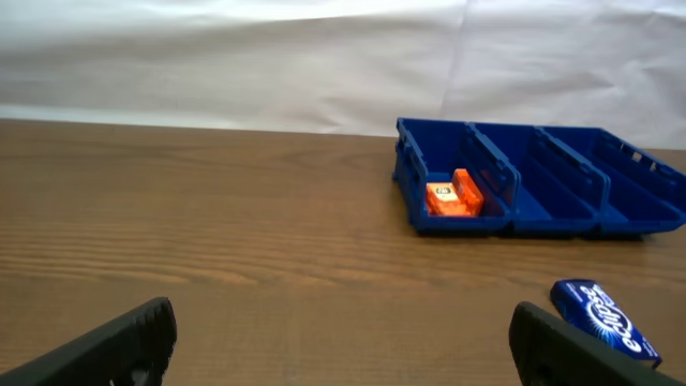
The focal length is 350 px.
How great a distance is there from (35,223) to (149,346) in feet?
1.25

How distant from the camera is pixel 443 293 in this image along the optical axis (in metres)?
0.32

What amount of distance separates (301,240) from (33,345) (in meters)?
0.23

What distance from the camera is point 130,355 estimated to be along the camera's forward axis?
82mm

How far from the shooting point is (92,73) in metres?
0.54

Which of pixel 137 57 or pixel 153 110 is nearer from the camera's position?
pixel 137 57

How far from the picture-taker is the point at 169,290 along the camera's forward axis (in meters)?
0.30

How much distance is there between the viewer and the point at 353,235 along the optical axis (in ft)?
1.25

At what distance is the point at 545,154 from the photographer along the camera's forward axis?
0.45 m

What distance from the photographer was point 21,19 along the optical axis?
501 millimetres

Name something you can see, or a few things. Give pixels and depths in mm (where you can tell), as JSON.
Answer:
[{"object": "orange candies", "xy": [456, 197], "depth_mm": 395}, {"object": "tray", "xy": [557, 219]}]

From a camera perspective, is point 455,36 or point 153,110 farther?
point 153,110

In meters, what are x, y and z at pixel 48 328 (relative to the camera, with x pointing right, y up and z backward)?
(-0.218, -0.102, -0.261)

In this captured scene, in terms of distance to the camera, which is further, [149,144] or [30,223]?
[149,144]

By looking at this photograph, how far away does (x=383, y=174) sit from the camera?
19.70 inches

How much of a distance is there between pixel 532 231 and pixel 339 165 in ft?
0.86

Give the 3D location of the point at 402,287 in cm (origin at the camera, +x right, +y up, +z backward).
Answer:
(6.2, -8.7, -32.0)

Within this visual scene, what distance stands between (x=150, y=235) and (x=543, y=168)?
1.555 ft
